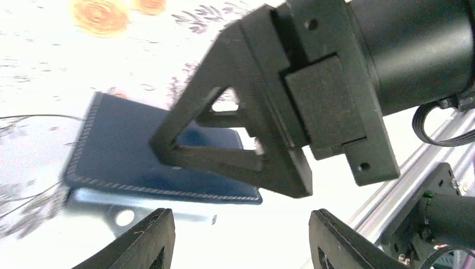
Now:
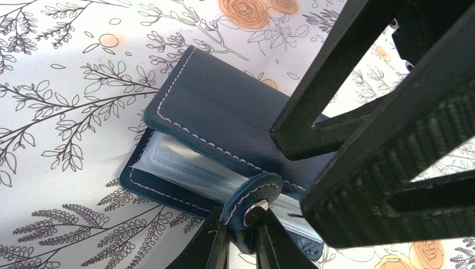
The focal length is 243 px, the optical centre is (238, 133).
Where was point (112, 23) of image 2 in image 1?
out of view
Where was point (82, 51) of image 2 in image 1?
out of view
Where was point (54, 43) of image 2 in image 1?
out of view
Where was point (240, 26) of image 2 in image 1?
[91, 37]
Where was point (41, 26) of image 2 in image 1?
out of view
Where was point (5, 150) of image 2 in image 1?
out of view
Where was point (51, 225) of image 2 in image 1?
out of view
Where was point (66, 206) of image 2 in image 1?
out of view
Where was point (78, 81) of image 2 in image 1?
out of view
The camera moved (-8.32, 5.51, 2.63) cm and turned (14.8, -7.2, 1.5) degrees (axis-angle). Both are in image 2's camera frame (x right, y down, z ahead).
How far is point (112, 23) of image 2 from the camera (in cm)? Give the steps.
Same point in image 1: out of view, so can't triangulate
Depth by eye ≈ 13.1 cm
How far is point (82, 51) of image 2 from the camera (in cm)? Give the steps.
Same point in image 1: out of view, so can't triangulate
Depth by eye ≈ 11.9 cm
